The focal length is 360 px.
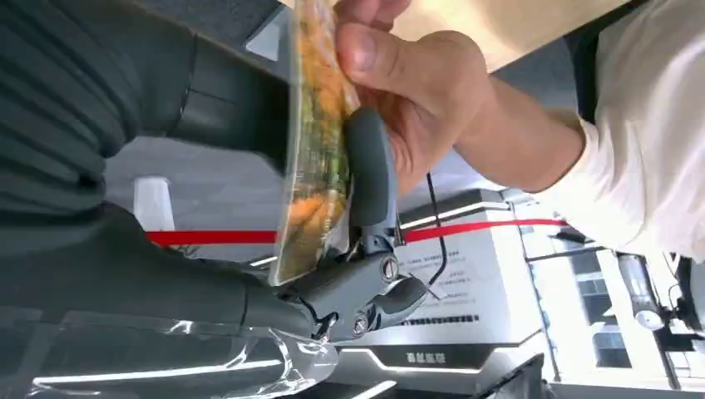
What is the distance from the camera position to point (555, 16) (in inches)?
16.82

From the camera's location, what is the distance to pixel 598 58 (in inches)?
24.04

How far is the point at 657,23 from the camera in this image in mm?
511

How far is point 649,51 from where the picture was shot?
509mm

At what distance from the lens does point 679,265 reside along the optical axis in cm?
142.2

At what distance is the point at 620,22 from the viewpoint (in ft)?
1.846

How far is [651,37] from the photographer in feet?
1.678
